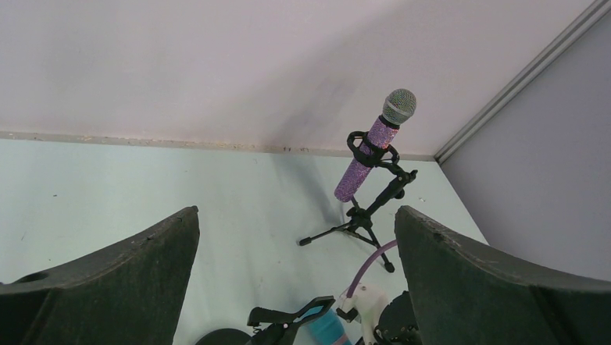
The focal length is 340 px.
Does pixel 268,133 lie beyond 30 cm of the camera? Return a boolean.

True

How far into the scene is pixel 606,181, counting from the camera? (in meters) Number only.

0.702

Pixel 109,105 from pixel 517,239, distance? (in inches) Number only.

37.6

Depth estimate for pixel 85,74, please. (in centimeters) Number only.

49.1

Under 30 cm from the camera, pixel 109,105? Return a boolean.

False

